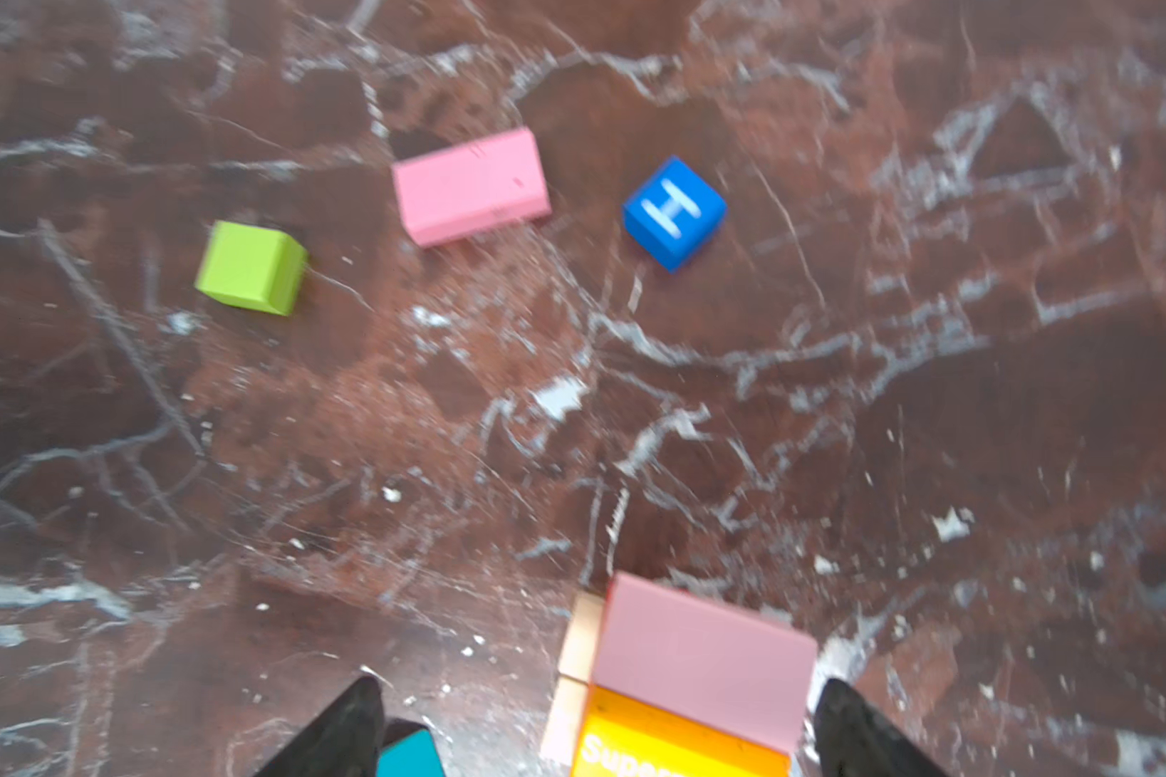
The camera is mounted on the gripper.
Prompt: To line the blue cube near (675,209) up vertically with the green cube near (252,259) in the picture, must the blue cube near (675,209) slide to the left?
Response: yes

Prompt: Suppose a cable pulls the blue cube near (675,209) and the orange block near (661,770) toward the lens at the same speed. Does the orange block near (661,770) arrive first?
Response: yes

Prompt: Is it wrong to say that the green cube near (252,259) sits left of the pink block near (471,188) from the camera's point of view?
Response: no

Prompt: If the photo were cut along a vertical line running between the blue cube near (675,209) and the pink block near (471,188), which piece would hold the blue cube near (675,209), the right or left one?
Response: right

